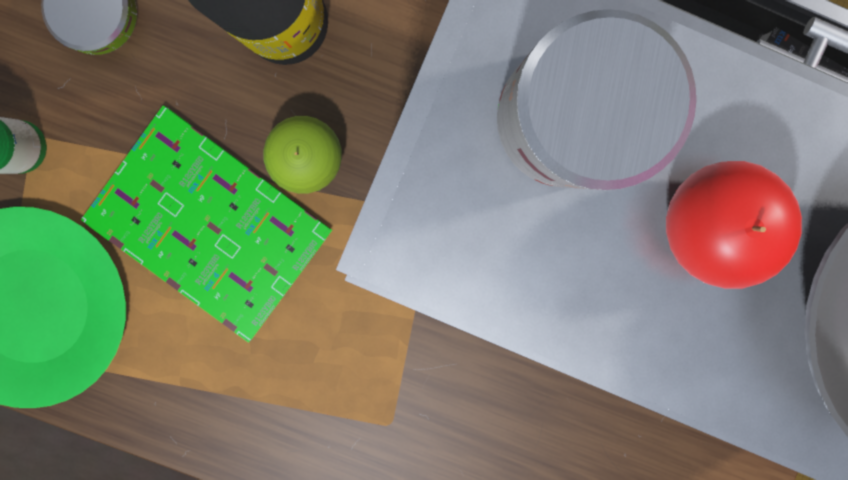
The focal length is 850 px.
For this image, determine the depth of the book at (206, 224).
87.1 centimetres.

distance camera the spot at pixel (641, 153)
35.0 centimetres.

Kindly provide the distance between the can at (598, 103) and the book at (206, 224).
60.1 centimetres.

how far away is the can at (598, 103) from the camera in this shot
34.8 centimetres.

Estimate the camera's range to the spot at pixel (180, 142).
86.5 centimetres.

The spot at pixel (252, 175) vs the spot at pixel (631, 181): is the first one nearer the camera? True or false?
False.

